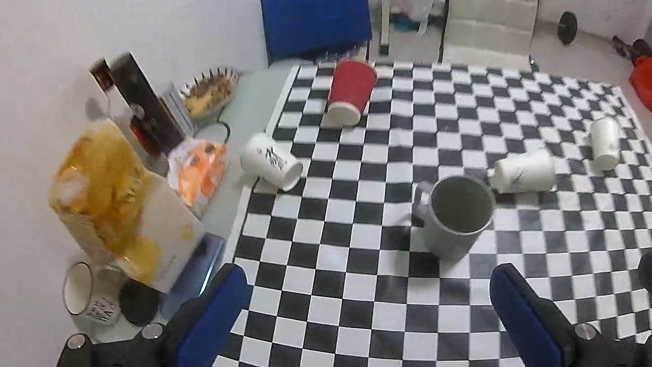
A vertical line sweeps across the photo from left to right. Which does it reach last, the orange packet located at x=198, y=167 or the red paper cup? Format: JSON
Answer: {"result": "the red paper cup"}
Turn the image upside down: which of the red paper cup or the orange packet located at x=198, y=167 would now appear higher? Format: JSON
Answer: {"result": "the orange packet"}
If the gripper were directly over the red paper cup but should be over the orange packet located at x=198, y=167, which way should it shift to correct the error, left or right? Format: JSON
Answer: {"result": "left"}
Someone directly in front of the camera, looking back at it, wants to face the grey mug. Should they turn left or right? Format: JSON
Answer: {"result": "left"}
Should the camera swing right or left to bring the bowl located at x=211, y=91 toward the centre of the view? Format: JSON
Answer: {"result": "left"}
